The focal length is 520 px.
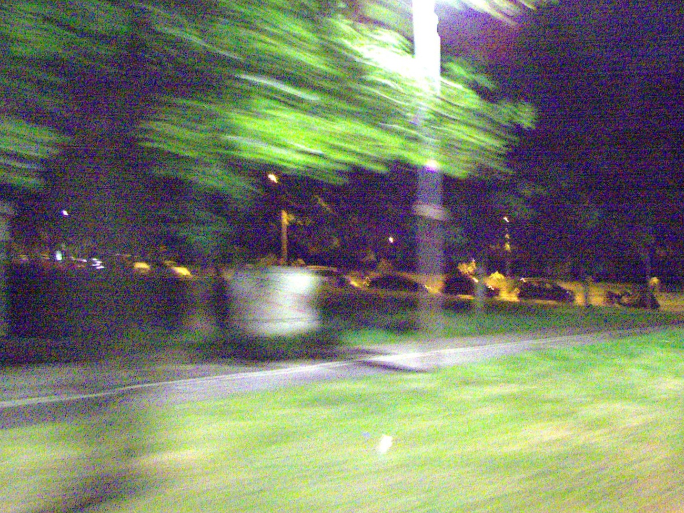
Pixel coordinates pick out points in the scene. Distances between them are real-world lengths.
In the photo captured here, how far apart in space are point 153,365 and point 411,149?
693 cm

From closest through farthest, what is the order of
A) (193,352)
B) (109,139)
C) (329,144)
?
(109,139)
(329,144)
(193,352)

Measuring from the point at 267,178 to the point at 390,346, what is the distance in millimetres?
7528

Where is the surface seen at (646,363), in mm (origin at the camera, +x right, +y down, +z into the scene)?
(5041, 1704, 8173)

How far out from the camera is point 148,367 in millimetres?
8695

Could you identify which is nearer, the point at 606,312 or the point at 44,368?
the point at 44,368

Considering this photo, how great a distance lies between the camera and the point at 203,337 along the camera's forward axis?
36.5 ft

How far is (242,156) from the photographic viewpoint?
4151mm

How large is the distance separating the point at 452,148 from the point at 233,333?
916 cm

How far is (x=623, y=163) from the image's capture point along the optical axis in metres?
19.4

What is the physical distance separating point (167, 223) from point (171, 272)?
4.54 feet

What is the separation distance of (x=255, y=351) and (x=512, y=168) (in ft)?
28.9

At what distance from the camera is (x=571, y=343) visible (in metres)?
11.6

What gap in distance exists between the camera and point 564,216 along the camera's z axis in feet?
60.1

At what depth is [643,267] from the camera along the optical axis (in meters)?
52.3

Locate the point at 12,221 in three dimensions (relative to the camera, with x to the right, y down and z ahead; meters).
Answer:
(-47.87, -4.90, 81.37)

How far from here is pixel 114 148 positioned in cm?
311

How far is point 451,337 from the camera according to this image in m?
13.0

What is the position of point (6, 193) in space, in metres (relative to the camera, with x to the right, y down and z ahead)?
(-7.06, -1.26, 11.78)

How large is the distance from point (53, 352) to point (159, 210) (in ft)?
11.5

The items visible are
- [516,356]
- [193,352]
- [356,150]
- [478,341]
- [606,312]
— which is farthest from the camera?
[606,312]

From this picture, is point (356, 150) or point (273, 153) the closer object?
point (356, 150)
